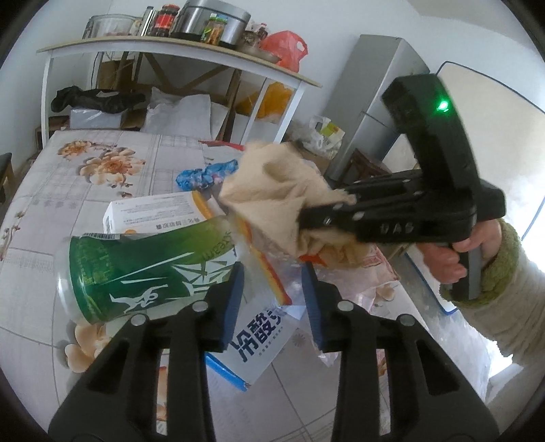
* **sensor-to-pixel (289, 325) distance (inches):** 6
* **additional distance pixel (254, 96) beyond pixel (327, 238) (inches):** 55
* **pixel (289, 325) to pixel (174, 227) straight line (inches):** 6
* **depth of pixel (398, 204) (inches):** 5
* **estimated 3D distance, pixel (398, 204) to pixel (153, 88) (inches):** 54
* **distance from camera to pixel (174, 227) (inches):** 8
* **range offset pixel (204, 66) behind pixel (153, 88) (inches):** 20
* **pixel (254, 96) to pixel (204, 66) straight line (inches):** 22
